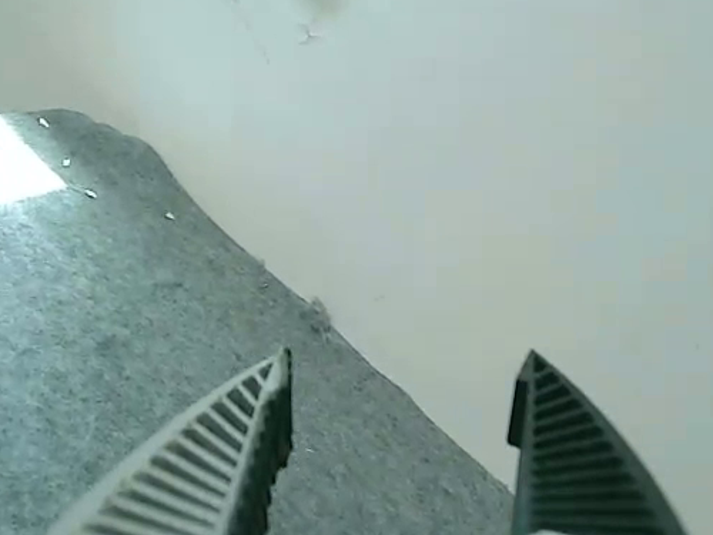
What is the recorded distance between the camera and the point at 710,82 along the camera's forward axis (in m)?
0.45

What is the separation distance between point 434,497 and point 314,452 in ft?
0.34

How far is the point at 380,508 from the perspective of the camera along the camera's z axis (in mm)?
432

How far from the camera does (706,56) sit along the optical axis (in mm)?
448

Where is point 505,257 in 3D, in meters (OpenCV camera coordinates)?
(0.127, -0.008, 0.546)

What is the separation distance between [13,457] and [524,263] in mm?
394

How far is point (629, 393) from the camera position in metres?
0.52

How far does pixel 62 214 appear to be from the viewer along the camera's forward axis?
473 mm

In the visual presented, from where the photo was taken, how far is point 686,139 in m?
0.46

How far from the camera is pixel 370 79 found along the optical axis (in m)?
0.57

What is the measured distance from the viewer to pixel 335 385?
0.51 metres

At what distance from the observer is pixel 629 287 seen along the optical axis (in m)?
0.50

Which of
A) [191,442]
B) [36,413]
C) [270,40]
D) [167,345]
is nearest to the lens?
[191,442]

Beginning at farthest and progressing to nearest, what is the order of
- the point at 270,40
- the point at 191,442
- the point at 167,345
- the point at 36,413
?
the point at 270,40 > the point at 167,345 > the point at 36,413 > the point at 191,442

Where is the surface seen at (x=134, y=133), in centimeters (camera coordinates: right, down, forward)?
(-23.8, -14.4, 69.9)

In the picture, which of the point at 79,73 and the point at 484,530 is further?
the point at 79,73

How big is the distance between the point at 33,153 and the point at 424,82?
32.1cm

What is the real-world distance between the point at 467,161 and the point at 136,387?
0.32 m

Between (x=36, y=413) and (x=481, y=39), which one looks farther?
(x=481, y=39)

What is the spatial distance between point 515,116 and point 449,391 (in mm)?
249

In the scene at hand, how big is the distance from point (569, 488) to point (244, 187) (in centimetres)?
59.2

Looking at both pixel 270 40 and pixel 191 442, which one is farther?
pixel 270 40

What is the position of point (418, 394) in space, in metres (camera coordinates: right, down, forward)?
(0.058, 0.118, 0.599)
